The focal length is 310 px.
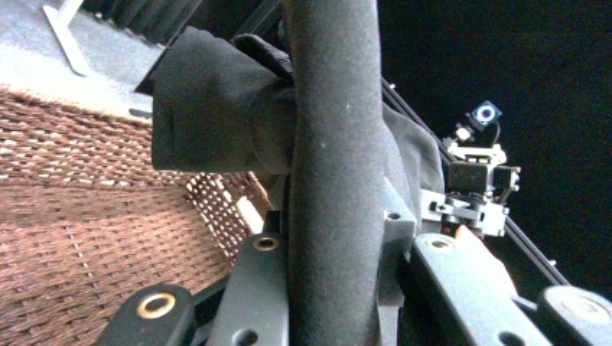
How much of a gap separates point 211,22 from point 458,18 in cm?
107.2

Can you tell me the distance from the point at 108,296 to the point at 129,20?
7.664 ft

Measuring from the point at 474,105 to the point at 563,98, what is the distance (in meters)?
0.27

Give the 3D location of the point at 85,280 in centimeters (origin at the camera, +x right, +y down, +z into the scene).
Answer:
(-21.3, 10.4, 30.0)

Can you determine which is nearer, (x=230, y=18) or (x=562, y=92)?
(x=562, y=92)

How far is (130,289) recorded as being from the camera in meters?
0.33

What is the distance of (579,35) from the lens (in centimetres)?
101.5

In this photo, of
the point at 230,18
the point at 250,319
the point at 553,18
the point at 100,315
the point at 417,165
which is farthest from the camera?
the point at 230,18

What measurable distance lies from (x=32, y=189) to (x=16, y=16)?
1.75 m

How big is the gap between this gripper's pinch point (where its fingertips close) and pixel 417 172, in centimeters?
17.1

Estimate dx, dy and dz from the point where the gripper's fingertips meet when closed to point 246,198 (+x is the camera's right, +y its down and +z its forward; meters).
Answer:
(-0.101, 0.030, 0.362)

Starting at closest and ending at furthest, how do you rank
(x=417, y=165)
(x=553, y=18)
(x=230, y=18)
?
1. (x=417, y=165)
2. (x=553, y=18)
3. (x=230, y=18)

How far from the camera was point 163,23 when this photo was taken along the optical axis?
7.210ft

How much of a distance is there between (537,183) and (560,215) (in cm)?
12.8

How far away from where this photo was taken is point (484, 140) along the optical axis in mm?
1177

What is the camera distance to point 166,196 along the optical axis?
0.45m

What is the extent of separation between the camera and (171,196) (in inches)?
18.11

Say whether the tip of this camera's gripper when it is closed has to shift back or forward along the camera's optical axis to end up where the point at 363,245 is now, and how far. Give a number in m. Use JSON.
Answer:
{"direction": "back", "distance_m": 0.055}

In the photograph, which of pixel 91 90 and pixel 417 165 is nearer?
pixel 417 165

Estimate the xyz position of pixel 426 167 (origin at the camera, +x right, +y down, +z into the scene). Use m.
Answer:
(0.105, -0.005, 0.272)

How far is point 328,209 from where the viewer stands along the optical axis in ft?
0.19

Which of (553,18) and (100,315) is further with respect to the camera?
(553,18)

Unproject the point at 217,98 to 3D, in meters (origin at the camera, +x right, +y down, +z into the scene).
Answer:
(-0.038, -0.032, 0.134)

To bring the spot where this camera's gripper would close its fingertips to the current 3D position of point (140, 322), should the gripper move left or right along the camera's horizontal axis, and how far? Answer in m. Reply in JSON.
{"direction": "left", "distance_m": 0.037}

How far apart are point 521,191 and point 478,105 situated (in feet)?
1.14

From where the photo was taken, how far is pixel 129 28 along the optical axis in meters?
2.13

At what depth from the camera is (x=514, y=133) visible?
112.6 cm
